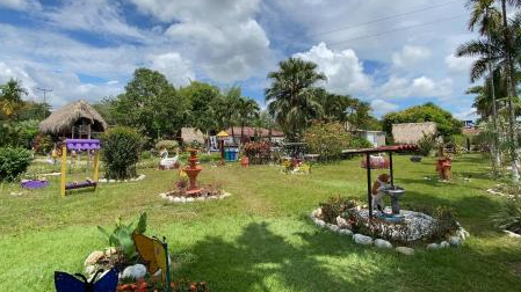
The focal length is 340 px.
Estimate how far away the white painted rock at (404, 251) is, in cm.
605.1
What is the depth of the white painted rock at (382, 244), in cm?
633.6
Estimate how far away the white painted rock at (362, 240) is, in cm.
652.0
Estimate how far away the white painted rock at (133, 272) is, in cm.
484.4
